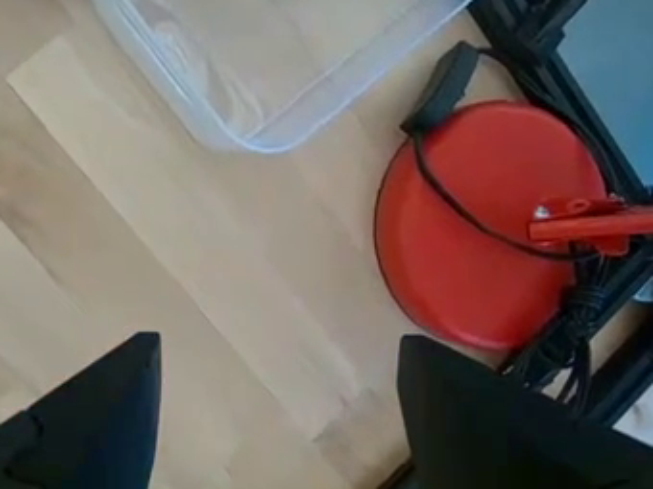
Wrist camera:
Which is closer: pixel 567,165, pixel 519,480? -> pixel 519,480
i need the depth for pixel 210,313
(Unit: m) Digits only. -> 0.337
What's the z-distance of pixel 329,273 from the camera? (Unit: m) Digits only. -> 0.365
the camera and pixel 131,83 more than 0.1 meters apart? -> yes
